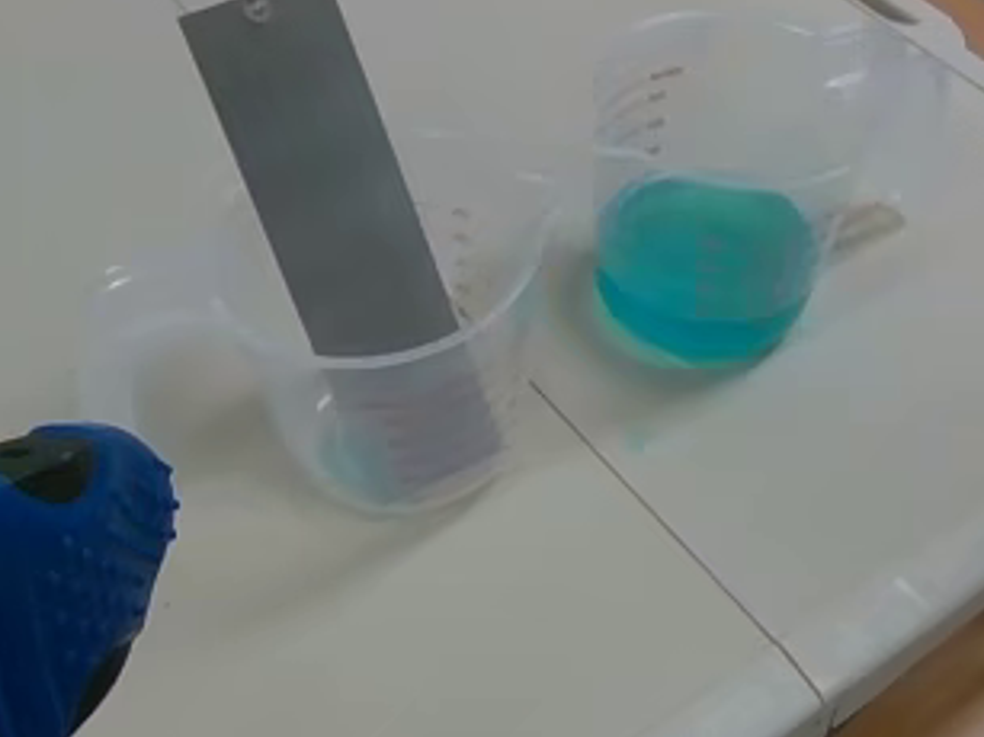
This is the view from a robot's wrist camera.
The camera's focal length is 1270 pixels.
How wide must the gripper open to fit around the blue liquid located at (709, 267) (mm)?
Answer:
74 mm
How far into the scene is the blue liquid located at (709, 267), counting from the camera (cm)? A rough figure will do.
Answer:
41 cm
